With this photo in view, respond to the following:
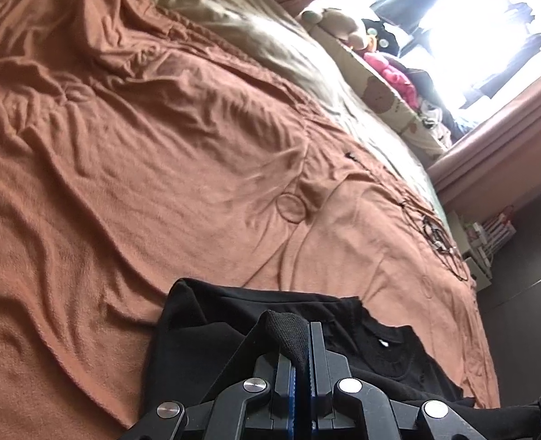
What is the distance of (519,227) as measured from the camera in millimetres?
1355

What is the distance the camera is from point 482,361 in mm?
531

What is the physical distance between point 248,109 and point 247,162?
12.3 cm

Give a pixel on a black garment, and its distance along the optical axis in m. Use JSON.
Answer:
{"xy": [364, 341], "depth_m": 0.334}

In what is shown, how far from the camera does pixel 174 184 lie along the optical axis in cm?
32.4

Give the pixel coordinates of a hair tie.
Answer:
(291, 205)

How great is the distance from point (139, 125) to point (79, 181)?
13.8cm

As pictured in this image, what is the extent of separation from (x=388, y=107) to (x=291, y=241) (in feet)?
4.127

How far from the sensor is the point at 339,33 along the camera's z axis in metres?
1.097

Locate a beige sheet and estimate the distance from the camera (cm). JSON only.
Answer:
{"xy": [260, 34], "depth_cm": 67.1}

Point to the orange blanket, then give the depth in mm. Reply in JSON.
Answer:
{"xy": [116, 169], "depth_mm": 281}

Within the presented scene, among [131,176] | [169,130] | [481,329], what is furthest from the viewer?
[481,329]

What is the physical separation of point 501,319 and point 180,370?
190.1cm

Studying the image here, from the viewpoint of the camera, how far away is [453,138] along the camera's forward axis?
56.38 inches

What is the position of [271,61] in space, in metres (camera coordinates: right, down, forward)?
(-0.007, -0.435, 0.673)

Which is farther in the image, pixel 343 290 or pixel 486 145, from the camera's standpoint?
pixel 486 145

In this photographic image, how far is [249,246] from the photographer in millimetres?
336

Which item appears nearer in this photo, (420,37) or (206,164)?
(206,164)

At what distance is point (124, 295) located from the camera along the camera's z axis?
0.205 meters

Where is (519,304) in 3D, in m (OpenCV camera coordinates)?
(1.543, 0.473, 1.146)

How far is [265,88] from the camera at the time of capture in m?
0.601
